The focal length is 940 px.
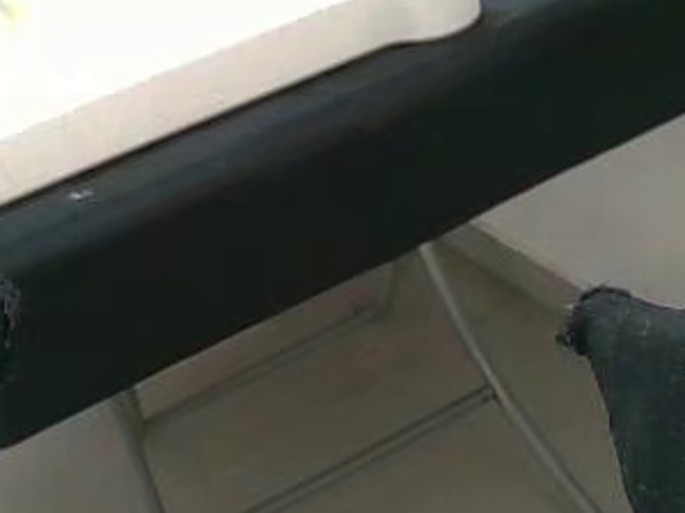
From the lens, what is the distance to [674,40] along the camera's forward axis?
0.553 meters

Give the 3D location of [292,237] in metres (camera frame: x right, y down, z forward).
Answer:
(-0.026, -0.010, 0.489)

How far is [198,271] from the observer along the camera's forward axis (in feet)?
1.554

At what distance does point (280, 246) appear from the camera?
0.488m

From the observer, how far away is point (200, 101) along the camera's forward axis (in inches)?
19.15

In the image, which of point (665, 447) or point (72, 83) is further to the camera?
point (72, 83)

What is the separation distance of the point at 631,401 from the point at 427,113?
410mm

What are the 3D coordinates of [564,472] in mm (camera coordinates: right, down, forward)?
(260, 255, 1167)

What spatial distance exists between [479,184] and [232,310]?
6.03 inches

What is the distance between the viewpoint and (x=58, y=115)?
18.09 inches

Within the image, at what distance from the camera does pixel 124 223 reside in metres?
0.450

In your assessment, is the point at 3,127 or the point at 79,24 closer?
the point at 3,127

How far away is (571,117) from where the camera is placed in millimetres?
539

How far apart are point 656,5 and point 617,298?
48.1 centimetres

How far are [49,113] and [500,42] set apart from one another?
0.241 meters

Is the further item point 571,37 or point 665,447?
point 571,37

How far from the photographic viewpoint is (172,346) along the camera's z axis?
482 millimetres

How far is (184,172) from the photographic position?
1.513 ft

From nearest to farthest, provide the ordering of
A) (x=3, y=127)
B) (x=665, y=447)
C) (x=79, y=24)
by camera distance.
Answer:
(x=665, y=447), (x=3, y=127), (x=79, y=24)

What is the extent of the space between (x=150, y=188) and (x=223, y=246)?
0.157ft

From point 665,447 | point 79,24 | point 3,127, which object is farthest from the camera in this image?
point 79,24

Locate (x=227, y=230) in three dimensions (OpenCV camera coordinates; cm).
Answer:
(-5.8, -1.3, 47.2)

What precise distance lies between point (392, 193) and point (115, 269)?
152 millimetres
